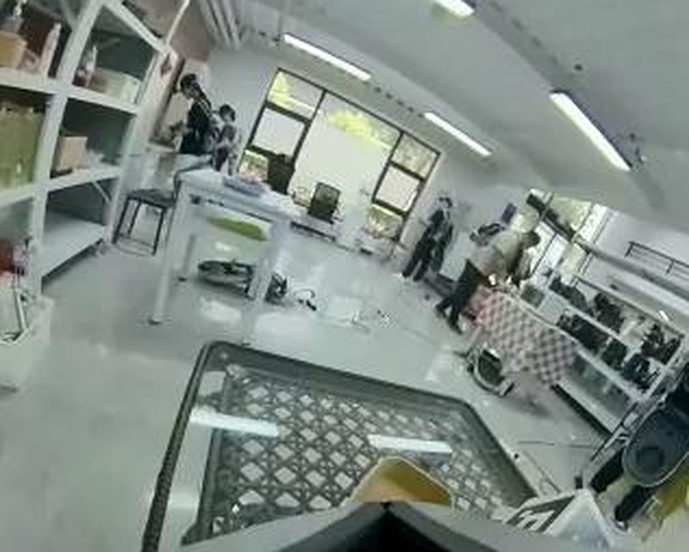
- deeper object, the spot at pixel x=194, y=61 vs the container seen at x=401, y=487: the spot at pixel x=194, y=61
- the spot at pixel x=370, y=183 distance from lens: 5.58 metres
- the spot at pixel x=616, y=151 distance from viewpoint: 2.40 metres
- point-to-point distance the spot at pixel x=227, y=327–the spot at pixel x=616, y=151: 3.49 metres
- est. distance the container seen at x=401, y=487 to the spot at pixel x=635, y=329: 4.19 metres
